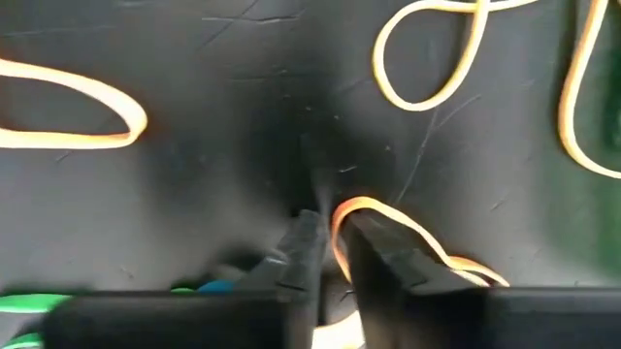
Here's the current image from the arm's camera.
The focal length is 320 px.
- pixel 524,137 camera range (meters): 0.095
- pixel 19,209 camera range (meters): 0.095
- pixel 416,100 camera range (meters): 0.091
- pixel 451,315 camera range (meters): 0.046
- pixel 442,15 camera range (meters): 0.084
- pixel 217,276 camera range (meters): 0.105
